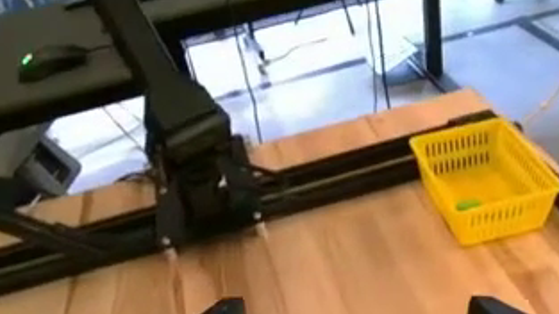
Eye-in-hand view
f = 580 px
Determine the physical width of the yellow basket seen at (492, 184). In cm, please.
12.2

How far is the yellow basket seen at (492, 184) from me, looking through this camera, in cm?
66.7

